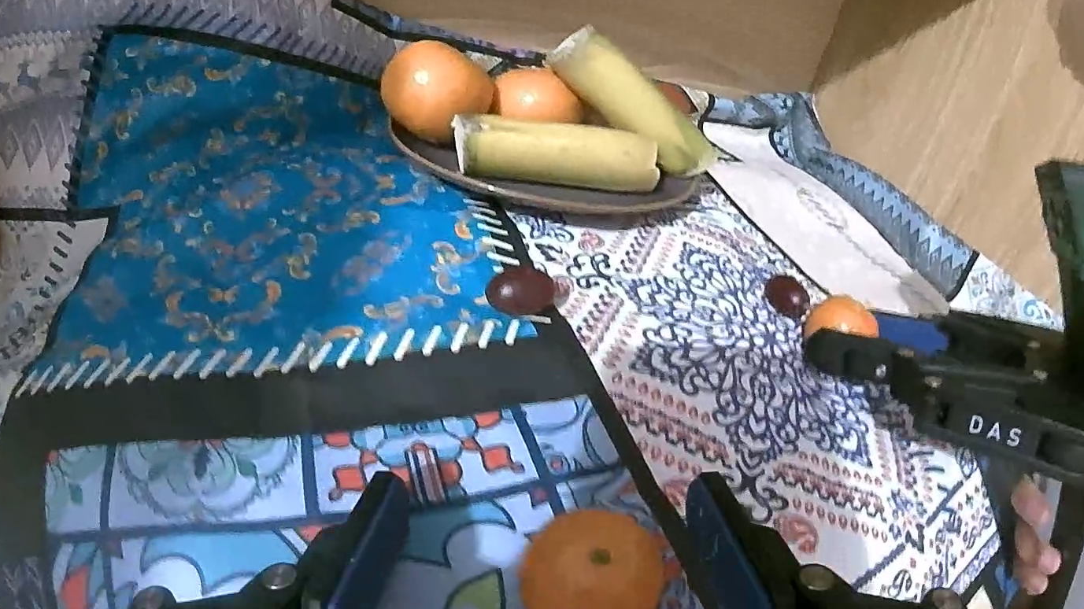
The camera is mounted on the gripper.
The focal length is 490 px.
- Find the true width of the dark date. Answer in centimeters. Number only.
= 2.6
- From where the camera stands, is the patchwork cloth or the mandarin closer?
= mandarin
